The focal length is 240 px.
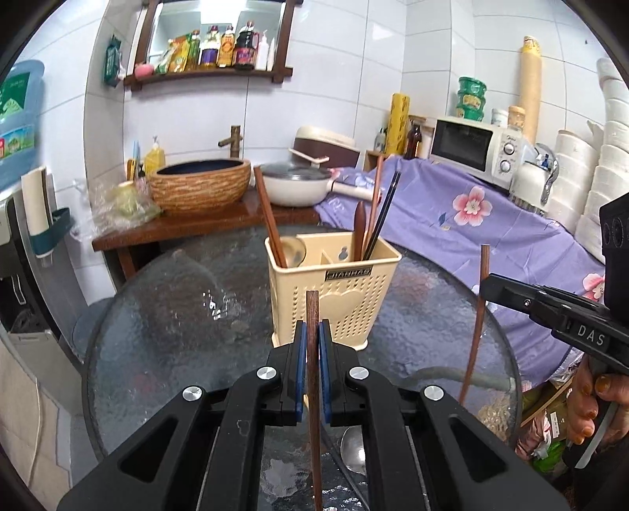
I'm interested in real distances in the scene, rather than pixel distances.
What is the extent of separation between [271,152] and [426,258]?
87.9cm

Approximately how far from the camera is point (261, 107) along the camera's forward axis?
0.937 meters

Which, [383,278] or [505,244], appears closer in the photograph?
[383,278]

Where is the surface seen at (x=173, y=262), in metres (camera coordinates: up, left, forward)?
(0.005, 0.323, 0.485)

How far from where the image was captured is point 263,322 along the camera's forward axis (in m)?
0.369

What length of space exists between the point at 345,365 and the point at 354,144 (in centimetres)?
115.4

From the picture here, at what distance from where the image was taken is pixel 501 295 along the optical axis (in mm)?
130

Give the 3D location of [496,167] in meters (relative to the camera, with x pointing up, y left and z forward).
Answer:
(0.376, -0.705, 0.679)

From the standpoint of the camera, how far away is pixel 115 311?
32.4cm

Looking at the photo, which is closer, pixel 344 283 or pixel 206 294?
pixel 344 283

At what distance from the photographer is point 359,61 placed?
0.951 meters

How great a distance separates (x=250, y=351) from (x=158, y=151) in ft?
3.175

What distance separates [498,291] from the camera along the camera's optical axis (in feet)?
0.434

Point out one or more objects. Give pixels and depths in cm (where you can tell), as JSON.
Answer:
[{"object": "glass table", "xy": [176, 314]}, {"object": "cream utensil holder", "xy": [335, 287], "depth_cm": 24.9}]

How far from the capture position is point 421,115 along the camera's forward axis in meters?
1.046

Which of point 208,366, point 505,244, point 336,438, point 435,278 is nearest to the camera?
point 336,438

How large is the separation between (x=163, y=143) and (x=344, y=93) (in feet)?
3.066

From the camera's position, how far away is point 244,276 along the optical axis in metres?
0.470
